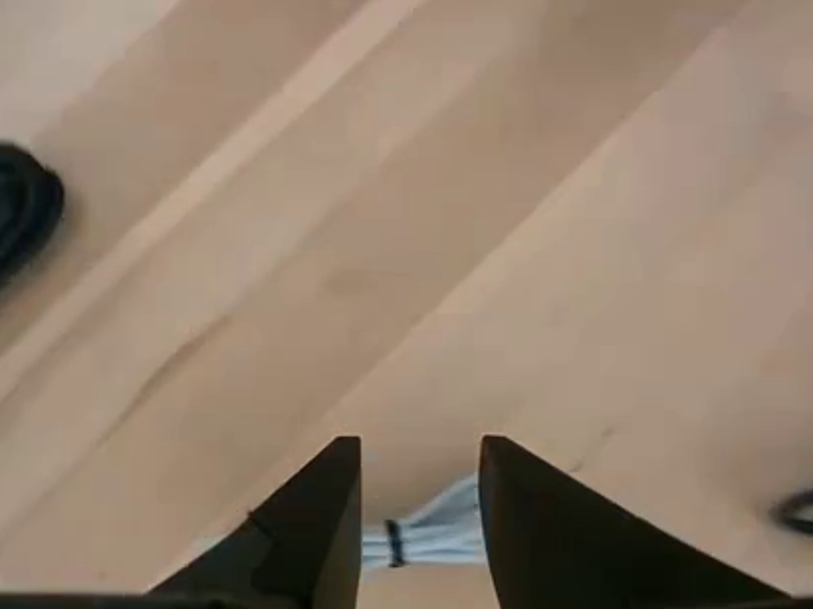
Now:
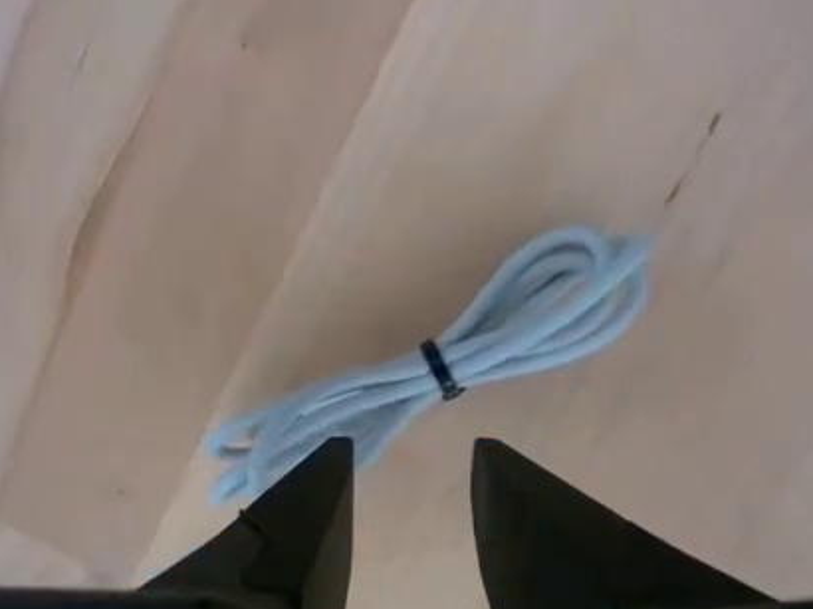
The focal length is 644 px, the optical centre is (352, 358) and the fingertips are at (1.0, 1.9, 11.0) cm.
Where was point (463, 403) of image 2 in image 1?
[405, 572]
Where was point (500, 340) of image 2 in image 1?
[442, 533]
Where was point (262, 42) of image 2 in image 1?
[339, 288]
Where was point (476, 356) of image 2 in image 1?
[422, 540]
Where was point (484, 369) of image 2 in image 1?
[425, 551]
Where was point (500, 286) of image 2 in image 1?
[447, 499]
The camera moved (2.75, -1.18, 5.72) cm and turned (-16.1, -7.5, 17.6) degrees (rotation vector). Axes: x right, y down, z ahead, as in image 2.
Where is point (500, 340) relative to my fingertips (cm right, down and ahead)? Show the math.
Same point in image 1: (442, 533)
Lens distortion: small
With the camera's turn undone = (442, 533) rotated by (16.1, 7.5, -17.6) degrees = (547, 305)
Shift in x = 547 − 500 = 47 px
Pixels from centre = 547 − 352 = 195 px
Depth = (focal length × move right − pixels from centre × move ahead) / shift = (644 × 2.75 − 195 × 5.72) / 47 = (1771 − 1115.4) / 47 = 655.6 / 47 = 13.9 cm
Right of the camera = (x − centre x) × depth / focal length = (500 − 352) × 13.9 / 644 = 3.2 cm
Down from the camera = (y − centre y) × depth / focal length = (340 − 358) × 13.9 / 644 = -0.4 cm
From the fingertips = (right, down, depth) − fingertips = (3.2, -0.4, 13.9) − (1.0, 1.9, 11.0) = (2.2, -2.3, 2.9) cm
Between the fingers? no
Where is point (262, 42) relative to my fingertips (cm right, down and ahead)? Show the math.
Same point in image 1: (339, 288)
Lens distortion: small
With the camera's turn undone = (339, 288) rotated by (16.1, 7.5, -17.6) degrees = (373, 91)
Shift in x = 373 − 262 = 111 px
Pixels from centre = 373 − 352 = 21 px
Depth = (focal length × move right − pixels from centre × move ahead) / shift = (644 × 2.75 − 21 × 5.72) / 111 = (1771 − 120.12) / 111 = 1650.88 / 111 = 14.9 cm
Right of the camera = (x − centre x) × depth / focal length = (262 − 352) × 14.9 / 644 = -2.1 cm
Down from the camera = (y − centre y) × depth / focal length = (42 − 358) × 14.9 / 644 = -7.3 cm
From the fingertips = (right, down, depth) − fingertips = (-2.1, -7.3, 14.9) − (1.0, 1.9, 11.0) = (-3.1, -9.2, 3.9) cm
Between the fingers? no
